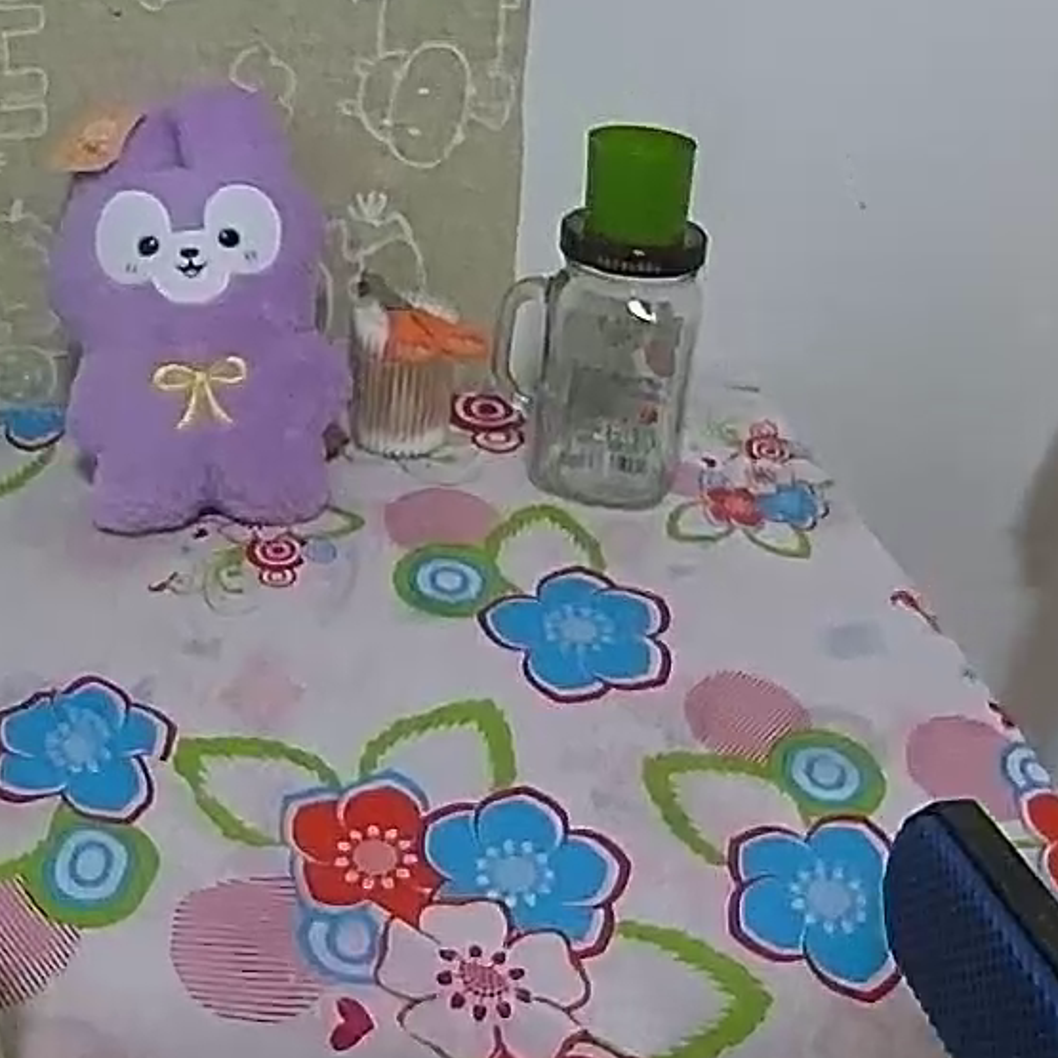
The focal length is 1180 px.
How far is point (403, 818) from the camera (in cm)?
41.3
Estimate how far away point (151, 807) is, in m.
0.414
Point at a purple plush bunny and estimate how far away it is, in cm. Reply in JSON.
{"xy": [183, 264], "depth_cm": 55.3}
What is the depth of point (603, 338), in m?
0.560
